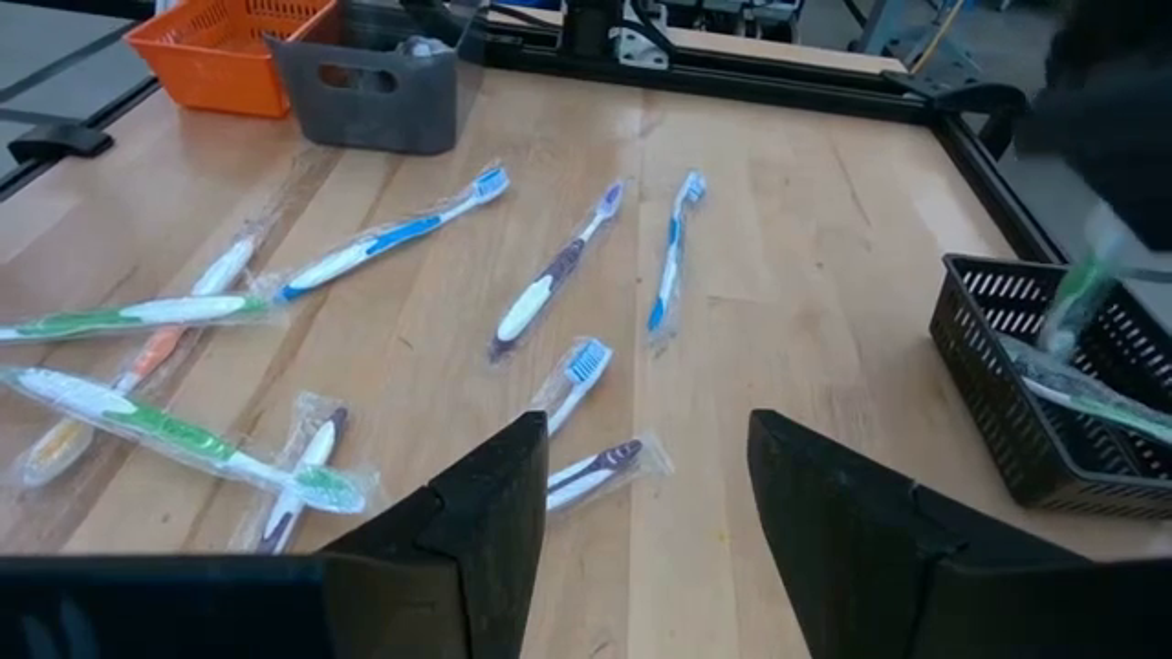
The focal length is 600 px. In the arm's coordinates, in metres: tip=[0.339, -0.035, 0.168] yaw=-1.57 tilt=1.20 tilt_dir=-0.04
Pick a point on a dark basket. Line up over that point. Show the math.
Dark basket: at (1088, 451)
Going straight down, the gripper lands: below the image
Gap right in the image ≈ 0.274 m
Gap up in the image ≈ 0.126 m
Image right, in the arm's axes = (cos(yaw), sin(yaw)) = (cos(-1.57), sin(-1.57)) = (0.001, -1.000)
Image up, in the arm's axes = (-sin(yaw), cos(yaw)) = (1.000, 0.001)
Move = gap right × image right + gap up × image up = 0.274 × (0.001, -1.000) + 0.126 × (1.000, 0.001) = (0.126, -0.274) m
Target = tip + move = (0.339, -0.035) + (0.126, -0.274) = (0.465, -0.309) m
Distance to move = √(0.126² + (-0.274)²) = 0.302 m
Lined up before moving (within 0.02 m)? 0.302 ≥ 0.02, so no
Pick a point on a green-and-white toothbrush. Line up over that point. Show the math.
Green-and-white toothbrush: at (83, 399)
Going straight down, the gripper lands: below the image
Gap right in the image ≈ -0.225 m
Gap up in the image ≈ 0.106 m
Image right, in the arm's axes = (cos(yaw), sin(yaw)) = (cos(-1.57), sin(-1.57)) = (0.001, -1.000)
Image up, in the arm's axes = (-sin(yaw), cos(yaw)) = (1.000, 0.001)
Move = gap right × image right + gap up × image up = -0.225 × (0.001, -1.000) + 0.106 × (1.000, 0.001) = (0.106, 0.225) m
Target = tip + move = (0.339, -0.035) + (0.106, 0.225) = (0.445, 0.190) m
Distance to move = √(0.106² + 0.225²) = 0.249 m
Lined up before moving (within 0.02 m)? 0.249 ≥ 0.02, so no
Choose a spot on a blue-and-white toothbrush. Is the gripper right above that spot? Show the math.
Blue-and-white toothbrush: at (486, 189)
Going straight down, the gripper lands: below the image
Gap right in the image ≈ -0.074 m
Gap up in the image ≈ 0.324 m
Image right, in the arm's axes = (cos(yaw), sin(yaw)) = (cos(-1.57), sin(-1.57)) = (0.001, -1.000)
Image up, in the arm's axes = (-sin(yaw), cos(yaw)) = (1.000, 0.001)
Move = gap right × image right + gap up × image up = -0.074 × (0.001, -1.000) + 0.324 × (1.000, 0.001) = (0.324, 0.074) m
Target = tip + move = (0.339, -0.035) + (0.324, 0.074) = (0.663, 0.039) m
Distance to move = √(0.324² + 0.074²) = 0.332 m
Lined up (within 0.02 m)? 0.332 ≥ 0.02, so no
